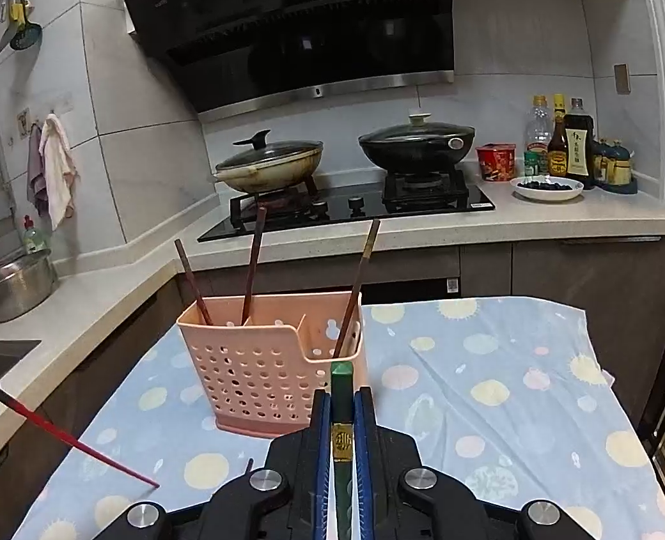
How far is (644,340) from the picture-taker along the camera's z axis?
82.1 cm

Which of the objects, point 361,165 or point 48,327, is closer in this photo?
point 48,327

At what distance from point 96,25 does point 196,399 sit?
1.002m

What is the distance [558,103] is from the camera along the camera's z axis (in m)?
0.988

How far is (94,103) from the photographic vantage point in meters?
0.818

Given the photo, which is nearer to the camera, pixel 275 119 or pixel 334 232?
pixel 334 232

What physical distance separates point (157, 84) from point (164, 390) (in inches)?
40.21

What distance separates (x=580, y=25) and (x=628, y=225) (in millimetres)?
851

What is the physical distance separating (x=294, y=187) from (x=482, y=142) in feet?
2.159

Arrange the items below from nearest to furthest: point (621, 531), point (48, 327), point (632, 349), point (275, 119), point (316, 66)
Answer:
point (621, 531), point (48, 327), point (632, 349), point (316, 66), point (275, 119)

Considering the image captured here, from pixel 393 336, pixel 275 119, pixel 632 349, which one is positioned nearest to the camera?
pixel 393 336

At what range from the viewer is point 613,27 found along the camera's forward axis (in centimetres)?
82.5

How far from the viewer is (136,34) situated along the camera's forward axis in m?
0.954

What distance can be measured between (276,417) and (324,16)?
1.056m

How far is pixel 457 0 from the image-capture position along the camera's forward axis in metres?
1.067

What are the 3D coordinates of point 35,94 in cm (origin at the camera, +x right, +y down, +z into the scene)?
(-84.3, -52.3, 81.0)

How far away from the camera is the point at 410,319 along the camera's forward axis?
0.588 meters

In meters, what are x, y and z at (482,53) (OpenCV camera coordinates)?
(0.494, -0.743, 1.128)

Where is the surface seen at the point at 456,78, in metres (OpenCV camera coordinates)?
(0.407, -0.652, 1.182)

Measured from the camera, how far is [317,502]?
67 mm

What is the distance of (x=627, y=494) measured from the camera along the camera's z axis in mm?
241

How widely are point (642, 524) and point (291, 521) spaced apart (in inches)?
13.94

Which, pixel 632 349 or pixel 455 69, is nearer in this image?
pixel 632 349
